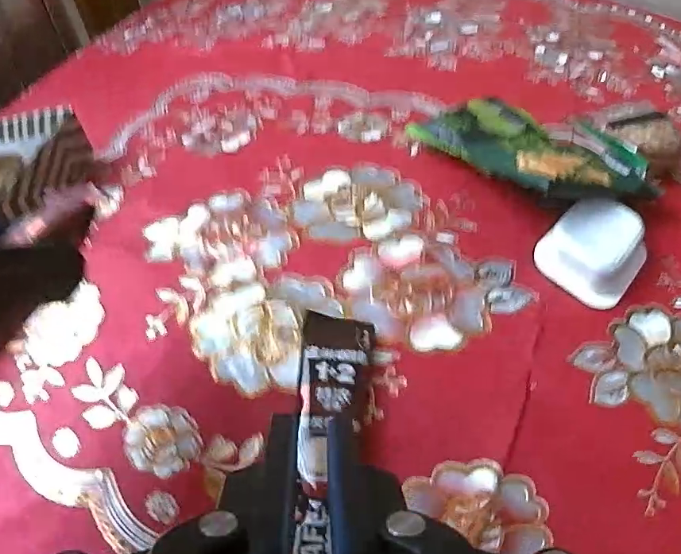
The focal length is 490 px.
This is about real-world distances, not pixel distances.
How far would I have to move to get from the spot at (389, 115) to the spot at (522, 379) in a straight line? Round it.
roughly 7in
Guess how far the spot at (355, 524) is from the lens. Round it.
Roughly 3in from the viewpoint.
which of the spot at (522, 379) and the spot at (571, 21) does the camera see from farther away
Farther: the spot at (571, 21)
How far is the spot at (389, 115) from me, looking through this camera? Round it.
The depth is 11in.
Check whether the distance from the camera to the spot at (500, 104) exceeds 20in. Return a boolean.
false
How far away from the viewer does the spot at (218, 520) sit? Round it.
Roughly 3in from the viewpoint.
